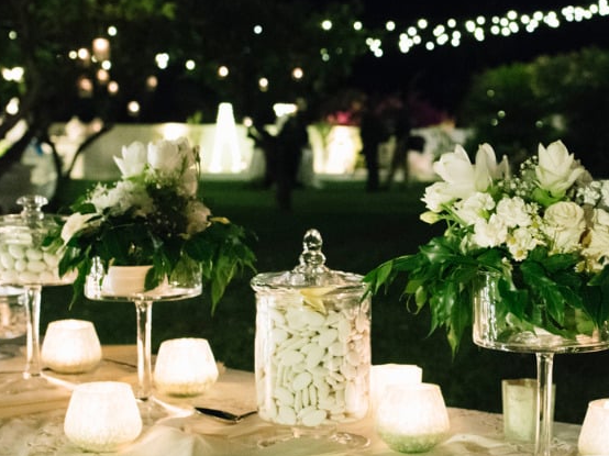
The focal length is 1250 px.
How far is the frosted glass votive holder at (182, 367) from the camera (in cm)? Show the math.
Edges: (153, 370), (219, 370)
Real span parallel to the image plane ~ 15.2 cm
Apparent span = 219 - 153 = 66 px
Depth = focal length * real span / apparent span = 1250 * 15.2 / 66 = 287.9 cm
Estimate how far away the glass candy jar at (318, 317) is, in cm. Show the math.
Edges: (310, 229), (318, 427)
Real span parallel to the image plane ~ 37.0 cm
Apparent span = sqrt((318 - 310)**2 + (427 - 229)**2) = 198 px
Depth = focal length * real span / apparent span = 1250 * 37.0 / 198 = 233.6 cm
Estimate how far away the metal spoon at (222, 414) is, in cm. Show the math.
Edges: (194, 410), (257, 414)
Real span parallel to the image plane ~ 13.3 cm
Apparent span = sqrt((257 - 194)**2 + (414 - 410)**2) = 63 px
Depth = focal length * real span / apparent span = 1250 * 13.3 / 63 = 263.9 cm
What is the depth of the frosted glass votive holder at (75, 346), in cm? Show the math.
Edges: (41, 347), (101, 347)
Real span parallel to the image plane ~ 15.2 cm
Apparent span = 101 - 41 = 60 px
Depth = focal length * real span / apparent span = 1250 * 15.2 / 60 = 316.7 cm
